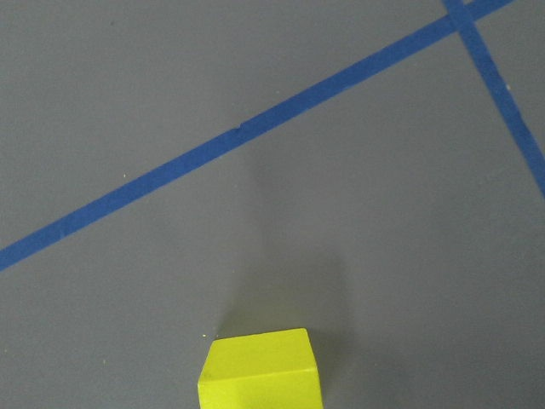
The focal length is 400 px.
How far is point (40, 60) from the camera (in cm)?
18.1
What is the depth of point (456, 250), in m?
0.190
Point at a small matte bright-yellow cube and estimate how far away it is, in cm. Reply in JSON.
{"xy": [261, 371], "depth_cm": 14.6}
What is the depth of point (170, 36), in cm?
18.0
